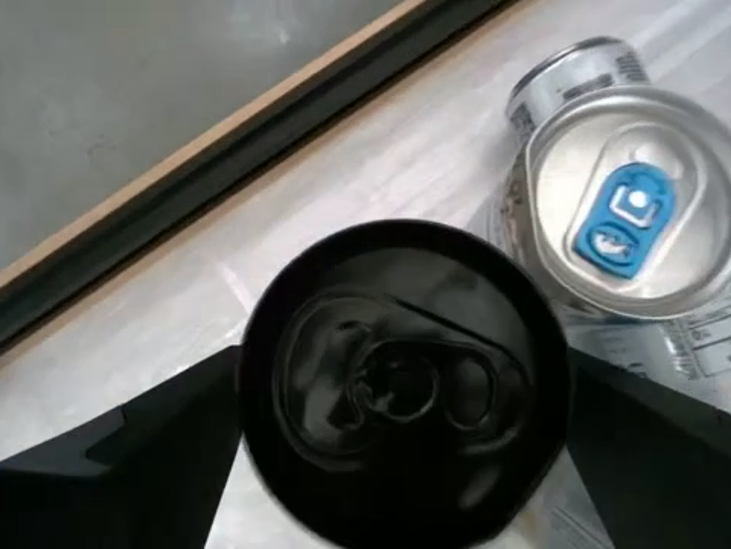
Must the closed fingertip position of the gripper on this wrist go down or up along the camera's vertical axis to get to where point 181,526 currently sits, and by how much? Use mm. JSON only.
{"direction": "down", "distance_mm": 18}

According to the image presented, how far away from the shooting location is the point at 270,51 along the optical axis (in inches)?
46.65

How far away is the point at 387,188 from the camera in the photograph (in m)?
0.247

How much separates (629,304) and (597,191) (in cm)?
2.4

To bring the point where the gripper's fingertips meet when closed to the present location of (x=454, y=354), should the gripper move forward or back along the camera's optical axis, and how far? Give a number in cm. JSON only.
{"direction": "back", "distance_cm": 2.8}

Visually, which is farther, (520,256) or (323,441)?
(520,256)

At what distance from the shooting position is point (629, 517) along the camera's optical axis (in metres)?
0.081

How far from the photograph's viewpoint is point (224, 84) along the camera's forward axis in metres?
1.170

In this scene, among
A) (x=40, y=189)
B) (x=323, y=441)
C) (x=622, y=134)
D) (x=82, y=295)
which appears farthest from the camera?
(x=40, y=189)

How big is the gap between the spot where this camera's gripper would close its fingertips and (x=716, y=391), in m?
0.134

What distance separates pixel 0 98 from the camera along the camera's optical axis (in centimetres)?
117.5

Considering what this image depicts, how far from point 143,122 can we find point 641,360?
1219 millimetres

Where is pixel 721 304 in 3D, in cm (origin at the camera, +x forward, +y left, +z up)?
(17.7, -12.6, -1.1)

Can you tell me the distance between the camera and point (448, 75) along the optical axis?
257 millimetres

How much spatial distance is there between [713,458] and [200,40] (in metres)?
1.353

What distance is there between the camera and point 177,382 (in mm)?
84

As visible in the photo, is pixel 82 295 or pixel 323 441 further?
pixel 82 295

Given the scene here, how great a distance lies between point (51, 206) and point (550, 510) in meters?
1.244

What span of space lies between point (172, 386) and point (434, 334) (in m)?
0.045

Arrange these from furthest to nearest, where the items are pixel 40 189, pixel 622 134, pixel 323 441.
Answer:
1. pixel 40 189
2. pixel 622 134
3. pixel 323 441

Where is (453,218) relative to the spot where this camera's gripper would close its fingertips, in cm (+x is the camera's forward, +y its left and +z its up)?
(13.4, -3.6, 4.7)

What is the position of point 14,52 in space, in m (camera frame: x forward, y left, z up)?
(1.197, 0.876, 0.552)

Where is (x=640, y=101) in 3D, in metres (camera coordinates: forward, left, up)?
(0.108, -0.060, 0.037)

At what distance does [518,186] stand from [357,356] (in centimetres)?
5.3

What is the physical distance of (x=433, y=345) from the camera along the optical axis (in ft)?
0.269

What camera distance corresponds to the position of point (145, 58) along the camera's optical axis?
46.72 inches
